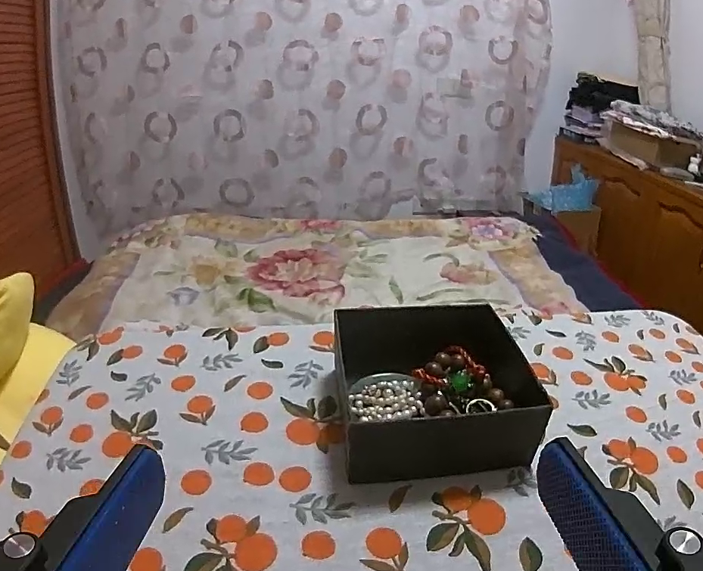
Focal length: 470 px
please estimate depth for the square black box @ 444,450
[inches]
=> 10.6 in or so.
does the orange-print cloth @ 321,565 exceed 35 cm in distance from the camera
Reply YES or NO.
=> NO.
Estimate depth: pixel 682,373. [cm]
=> About 37.3 cm from the camera.
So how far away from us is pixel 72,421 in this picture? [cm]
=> Somewhere near 31.2 cm.
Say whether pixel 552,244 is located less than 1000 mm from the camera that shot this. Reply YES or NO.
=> NO.
